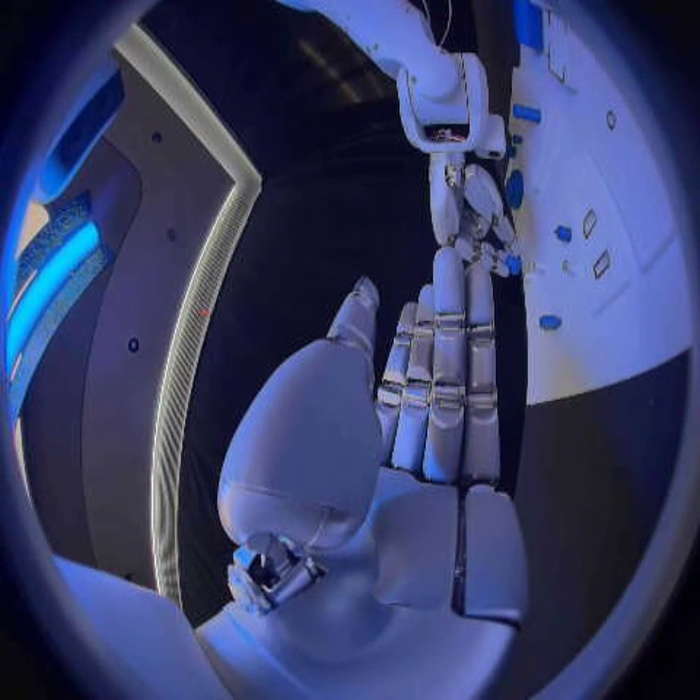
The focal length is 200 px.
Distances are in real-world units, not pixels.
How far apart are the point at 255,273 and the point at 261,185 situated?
3.123 feet

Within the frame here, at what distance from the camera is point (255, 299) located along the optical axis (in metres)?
1.007

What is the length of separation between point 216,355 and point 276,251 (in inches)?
24.68

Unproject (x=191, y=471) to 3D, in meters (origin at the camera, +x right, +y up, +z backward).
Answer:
(-1.027, -0.618, -0.906)

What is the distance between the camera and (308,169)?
1181 mm

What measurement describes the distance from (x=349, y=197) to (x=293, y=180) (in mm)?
637

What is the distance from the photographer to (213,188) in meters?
1.147

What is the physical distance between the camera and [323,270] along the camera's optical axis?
2.803ft

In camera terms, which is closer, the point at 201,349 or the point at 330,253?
the point at 330,253

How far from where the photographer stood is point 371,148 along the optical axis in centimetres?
98.1

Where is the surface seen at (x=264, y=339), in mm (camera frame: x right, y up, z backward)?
(-431, 45, -900)

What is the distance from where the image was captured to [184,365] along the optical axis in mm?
1044

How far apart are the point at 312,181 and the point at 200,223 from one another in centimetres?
90.0

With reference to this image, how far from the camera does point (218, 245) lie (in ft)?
4.072

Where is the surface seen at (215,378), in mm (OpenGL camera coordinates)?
(-823, -133, -999)

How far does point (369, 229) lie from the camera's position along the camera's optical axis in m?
0.812

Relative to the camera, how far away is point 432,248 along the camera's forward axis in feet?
2.234

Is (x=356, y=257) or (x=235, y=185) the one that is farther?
(x=235, y=185)

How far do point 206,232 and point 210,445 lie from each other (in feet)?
4.037

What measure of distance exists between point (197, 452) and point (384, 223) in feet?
4.744
